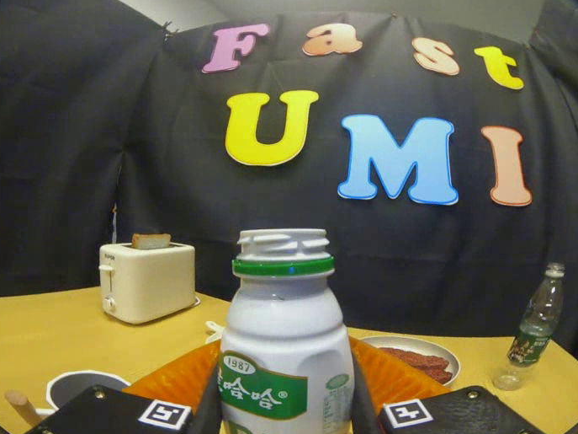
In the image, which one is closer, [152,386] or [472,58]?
[152,386]

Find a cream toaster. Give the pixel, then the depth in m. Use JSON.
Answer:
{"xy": [147, 280], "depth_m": 0.455}

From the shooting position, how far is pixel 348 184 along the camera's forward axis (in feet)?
2.235

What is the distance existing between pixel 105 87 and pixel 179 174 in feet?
1.744

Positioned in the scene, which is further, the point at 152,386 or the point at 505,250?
the point at 505,250

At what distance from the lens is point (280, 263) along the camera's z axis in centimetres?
9.1

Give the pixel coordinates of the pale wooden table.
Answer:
[14,337]

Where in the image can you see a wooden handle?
(20, 405)

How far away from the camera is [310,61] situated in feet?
2.439

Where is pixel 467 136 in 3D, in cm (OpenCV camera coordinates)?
(47.5, -25.5, 59.9)

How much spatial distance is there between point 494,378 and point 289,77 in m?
0.988

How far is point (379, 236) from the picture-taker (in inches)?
25.54

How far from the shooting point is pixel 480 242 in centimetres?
57.1

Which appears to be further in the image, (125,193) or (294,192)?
(125,193)

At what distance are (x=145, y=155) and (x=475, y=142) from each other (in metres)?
1.067

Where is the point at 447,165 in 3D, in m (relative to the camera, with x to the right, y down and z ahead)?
(0.402, -0.155, 0.611)

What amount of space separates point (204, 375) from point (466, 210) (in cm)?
69.6

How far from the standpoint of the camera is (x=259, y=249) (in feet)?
0.315

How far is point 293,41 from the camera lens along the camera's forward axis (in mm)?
770

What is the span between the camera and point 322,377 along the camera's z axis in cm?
8.2

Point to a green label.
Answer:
(533,329)
